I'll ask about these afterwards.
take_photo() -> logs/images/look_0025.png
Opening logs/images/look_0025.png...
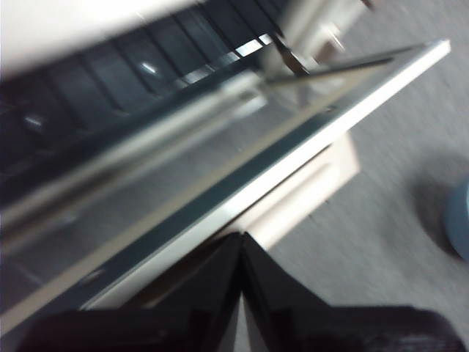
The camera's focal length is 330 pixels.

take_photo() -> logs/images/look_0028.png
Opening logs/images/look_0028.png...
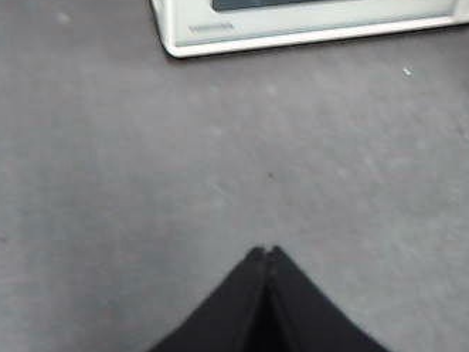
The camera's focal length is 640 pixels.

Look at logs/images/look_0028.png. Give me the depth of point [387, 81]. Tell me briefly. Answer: The scene depth at point [387, 81] is 63.1 cm.
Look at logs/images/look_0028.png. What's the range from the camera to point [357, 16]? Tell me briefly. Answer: From the lens, point [357, 16] is about 62.3 cm away.
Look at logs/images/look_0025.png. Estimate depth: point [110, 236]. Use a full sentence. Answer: The estimated depth of point [110, 236] from the camera is 26.0 cm.
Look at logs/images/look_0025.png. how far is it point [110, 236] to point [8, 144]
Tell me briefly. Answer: The distance from point [110, 236] to point [8, 144] is 9.4 cm.
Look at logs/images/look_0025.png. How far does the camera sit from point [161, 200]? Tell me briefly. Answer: Point [161, 200] lies at roughly 27.8 cm from the camera.
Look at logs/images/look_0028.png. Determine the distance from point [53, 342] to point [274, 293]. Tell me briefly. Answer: The 3D distance between point [53, 342] and point [274, 293] comes to 38.4 cm.
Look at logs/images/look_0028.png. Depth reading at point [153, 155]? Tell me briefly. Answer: The range from the camera to point [153, 155] is 56.0 cm.
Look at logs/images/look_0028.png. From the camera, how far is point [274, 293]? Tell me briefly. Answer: The distance between the lens and point [274, 293] is 10.9 cm.
